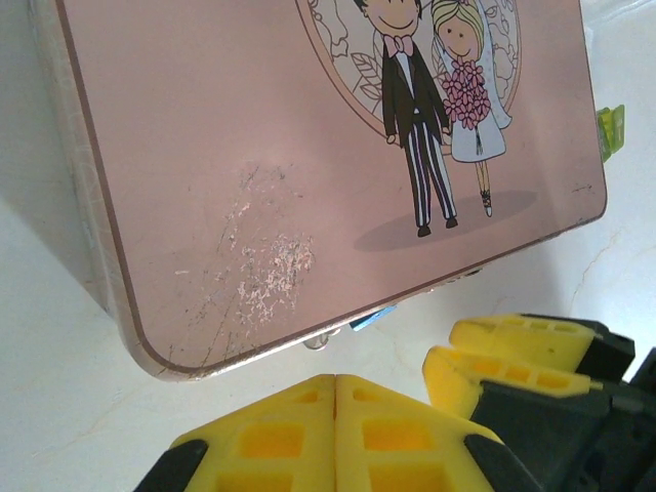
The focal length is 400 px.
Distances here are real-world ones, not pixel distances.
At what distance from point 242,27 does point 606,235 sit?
43.6 cm

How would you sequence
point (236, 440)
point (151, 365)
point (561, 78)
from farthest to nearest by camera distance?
point (561, 78) → point (151, 365) → point (236, 440)

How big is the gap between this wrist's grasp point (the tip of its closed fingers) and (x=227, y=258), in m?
0.044

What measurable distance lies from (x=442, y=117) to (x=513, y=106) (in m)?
0.048

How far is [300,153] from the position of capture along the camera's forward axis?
0.119m

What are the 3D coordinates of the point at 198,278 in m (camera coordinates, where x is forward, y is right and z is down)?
(0.101, -0.033, 0.008)

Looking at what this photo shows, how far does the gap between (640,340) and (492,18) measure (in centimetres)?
45.0

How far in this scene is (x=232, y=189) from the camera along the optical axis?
10.7 cm

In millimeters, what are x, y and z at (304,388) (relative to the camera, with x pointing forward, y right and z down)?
(83, -5, 30)

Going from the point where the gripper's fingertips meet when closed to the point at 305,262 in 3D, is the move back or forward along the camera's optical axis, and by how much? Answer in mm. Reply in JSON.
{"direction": "forward", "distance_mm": 25}

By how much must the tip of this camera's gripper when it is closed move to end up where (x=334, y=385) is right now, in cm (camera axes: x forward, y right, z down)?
(-1.0, 0.0, -0.6)

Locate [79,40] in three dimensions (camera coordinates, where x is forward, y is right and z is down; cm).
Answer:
(8.9, -5.5, -4.6)

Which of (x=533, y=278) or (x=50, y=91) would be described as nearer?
(x=50, y=91)

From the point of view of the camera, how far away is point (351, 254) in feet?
0.415

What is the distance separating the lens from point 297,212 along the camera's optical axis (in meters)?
0.118

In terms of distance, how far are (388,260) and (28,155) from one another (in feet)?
0.446

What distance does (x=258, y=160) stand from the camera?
0.112 meters

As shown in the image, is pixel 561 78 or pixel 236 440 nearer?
pixel 236 440

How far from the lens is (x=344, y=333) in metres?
0.225

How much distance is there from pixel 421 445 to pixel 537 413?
0.293 feet

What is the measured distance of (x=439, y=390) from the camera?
6.79 inches

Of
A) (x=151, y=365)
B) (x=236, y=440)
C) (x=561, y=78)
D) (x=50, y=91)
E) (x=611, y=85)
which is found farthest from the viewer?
(x=611, y=85)

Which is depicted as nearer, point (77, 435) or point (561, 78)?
point (77, 435)

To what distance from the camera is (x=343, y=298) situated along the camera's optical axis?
0.123 metres

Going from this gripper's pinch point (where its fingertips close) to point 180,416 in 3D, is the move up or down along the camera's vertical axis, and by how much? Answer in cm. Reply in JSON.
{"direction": "down", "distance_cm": 4.0}

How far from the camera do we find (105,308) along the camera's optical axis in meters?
0.159
